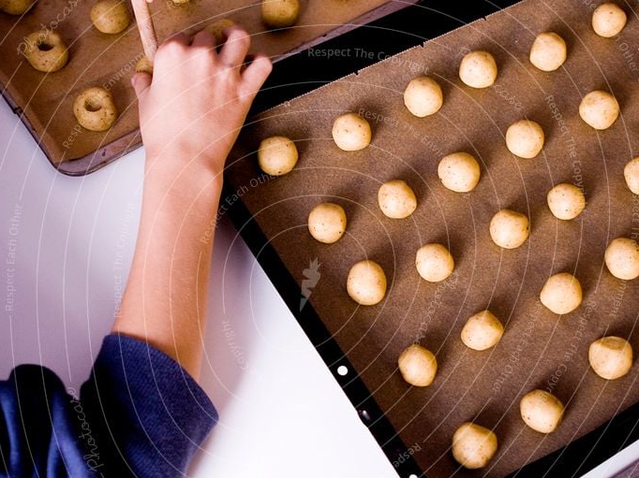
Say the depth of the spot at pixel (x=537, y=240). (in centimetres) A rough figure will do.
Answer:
67
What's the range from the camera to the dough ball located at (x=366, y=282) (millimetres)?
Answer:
637
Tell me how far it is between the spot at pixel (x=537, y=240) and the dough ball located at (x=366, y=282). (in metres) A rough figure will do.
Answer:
0.12
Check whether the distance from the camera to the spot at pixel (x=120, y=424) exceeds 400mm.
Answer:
yes
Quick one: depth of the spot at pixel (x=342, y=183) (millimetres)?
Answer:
667
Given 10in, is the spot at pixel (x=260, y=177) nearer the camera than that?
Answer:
no
